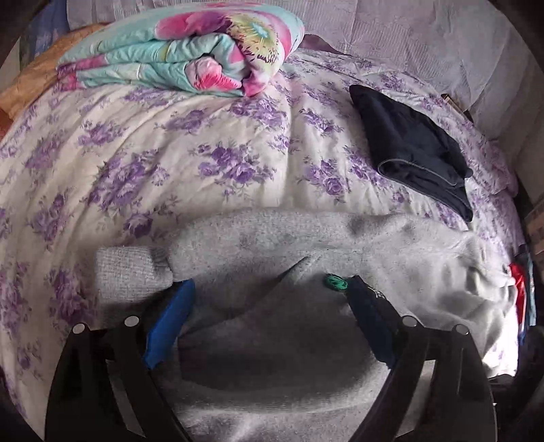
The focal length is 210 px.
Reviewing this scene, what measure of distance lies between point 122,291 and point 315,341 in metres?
0.108

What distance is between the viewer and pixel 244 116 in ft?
0.635

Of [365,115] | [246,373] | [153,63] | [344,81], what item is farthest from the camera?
[344,81]

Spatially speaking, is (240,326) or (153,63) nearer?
(240,326)

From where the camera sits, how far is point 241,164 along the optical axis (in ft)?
0.527

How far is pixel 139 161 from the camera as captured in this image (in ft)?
0.472

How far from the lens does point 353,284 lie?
10.8 centimetres

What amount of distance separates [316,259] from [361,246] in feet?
0.117

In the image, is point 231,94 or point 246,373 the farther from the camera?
point 231,94

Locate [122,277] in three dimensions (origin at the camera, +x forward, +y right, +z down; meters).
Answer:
(0.080, -0.071, 0.026)

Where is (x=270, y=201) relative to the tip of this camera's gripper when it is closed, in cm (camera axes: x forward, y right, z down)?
(2.3, 0.0, -5.1)

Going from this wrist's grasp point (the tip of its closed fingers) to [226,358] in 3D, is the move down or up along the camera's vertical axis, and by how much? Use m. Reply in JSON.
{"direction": "down", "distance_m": 0.039}

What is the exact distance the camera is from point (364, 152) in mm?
242

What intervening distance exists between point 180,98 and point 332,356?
28.3 centimetres

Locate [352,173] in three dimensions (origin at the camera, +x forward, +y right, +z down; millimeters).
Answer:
(210, 89, -54)

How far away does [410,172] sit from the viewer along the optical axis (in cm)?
22.7

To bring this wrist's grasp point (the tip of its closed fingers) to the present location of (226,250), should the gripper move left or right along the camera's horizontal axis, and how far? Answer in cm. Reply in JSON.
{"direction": "left", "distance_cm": 2.3}

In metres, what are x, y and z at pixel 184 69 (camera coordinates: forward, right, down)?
(0.183, -0.103, -0.183)

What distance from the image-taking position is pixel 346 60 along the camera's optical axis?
1.321 feet

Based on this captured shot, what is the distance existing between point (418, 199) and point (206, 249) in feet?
0.869

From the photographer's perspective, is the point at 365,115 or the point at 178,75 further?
the point at 365,115

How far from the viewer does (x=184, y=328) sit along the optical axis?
0.101 m

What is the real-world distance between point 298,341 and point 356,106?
36.7 centimetres

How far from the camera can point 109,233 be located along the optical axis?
0.110m

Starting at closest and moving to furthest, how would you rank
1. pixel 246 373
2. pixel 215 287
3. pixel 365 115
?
pixel 246 373, pixel 215 287, pixel 365 115

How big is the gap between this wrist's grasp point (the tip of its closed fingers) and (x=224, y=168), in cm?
8.7

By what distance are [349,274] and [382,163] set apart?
0.158m
